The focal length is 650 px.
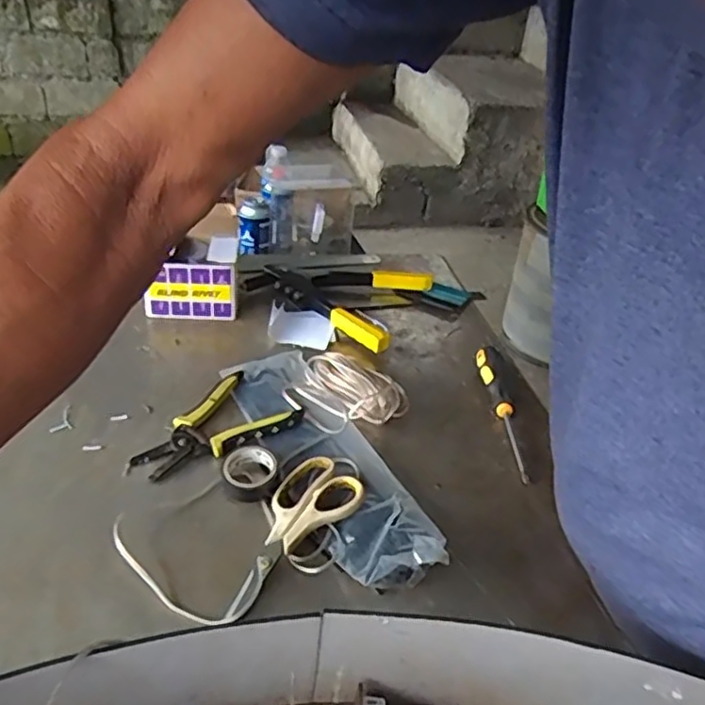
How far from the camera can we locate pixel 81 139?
29.6cm

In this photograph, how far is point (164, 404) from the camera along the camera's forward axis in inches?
27.54

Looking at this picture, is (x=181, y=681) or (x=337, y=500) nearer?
(x=181, y=681)

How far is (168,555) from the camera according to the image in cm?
53.3

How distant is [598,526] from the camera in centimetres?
36.2

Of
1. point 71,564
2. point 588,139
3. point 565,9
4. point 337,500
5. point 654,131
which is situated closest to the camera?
point 654,131

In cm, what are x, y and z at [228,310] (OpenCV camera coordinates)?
(-16.0, -5.4, 84.3)

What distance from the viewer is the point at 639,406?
11.04 inches

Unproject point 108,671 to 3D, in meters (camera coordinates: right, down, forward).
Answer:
(-0.114, 0.149, 0.305)

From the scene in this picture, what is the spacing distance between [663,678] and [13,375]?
1.119 feet

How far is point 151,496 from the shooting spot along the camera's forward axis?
1.908 ft

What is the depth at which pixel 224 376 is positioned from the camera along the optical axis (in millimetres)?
733

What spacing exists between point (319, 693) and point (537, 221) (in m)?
2.007

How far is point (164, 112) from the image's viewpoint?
0.287 metres

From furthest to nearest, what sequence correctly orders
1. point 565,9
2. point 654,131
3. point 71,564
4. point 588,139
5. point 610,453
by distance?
point 71,564 > point 610,453 > point 588,139 > point 565,9 > point 654,131

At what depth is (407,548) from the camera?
524 millimetres

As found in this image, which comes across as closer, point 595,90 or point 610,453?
point 595,90

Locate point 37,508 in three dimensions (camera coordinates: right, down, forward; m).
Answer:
(-0.274, 0.136, 0.567)

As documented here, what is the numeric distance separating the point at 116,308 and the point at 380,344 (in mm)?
490

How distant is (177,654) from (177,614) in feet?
0.663

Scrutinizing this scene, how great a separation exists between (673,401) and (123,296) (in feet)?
0.837

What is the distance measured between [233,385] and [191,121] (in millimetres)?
457

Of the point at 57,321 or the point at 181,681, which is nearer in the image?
the point at 57,321
